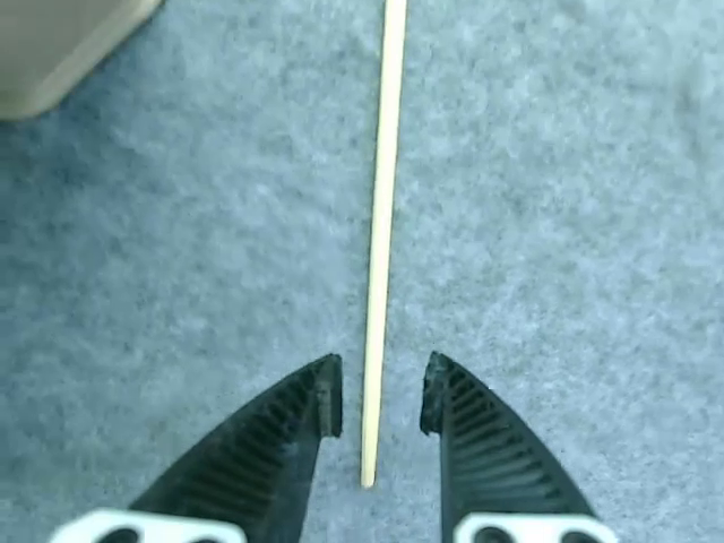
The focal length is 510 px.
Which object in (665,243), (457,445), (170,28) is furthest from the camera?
(665,243)

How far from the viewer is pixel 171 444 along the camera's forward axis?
0.17 meters

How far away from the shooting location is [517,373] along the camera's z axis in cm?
17.3

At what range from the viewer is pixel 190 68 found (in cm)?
14.7

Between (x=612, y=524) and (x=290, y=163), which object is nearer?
(x=290, y=163)

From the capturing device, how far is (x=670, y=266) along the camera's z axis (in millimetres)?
168

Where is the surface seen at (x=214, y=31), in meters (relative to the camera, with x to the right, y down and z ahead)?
(-0.046, -0.069, 0.146)

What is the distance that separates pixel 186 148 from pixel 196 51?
27 millimetres

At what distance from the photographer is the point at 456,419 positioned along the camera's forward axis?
103mm

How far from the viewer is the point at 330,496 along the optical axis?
0.581 feet

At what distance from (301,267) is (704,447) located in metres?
0.16

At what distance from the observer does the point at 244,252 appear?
159 millimetres

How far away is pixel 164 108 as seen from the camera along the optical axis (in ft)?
0.49

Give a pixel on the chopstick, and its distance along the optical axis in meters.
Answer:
(384,205), 0.156 meters

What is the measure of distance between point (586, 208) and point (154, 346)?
144 mm

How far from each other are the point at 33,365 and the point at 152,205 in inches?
2.56

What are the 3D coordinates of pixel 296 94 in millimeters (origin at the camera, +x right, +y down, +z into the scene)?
(-23, -52, 150)

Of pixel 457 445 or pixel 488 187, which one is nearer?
pixel 457 445
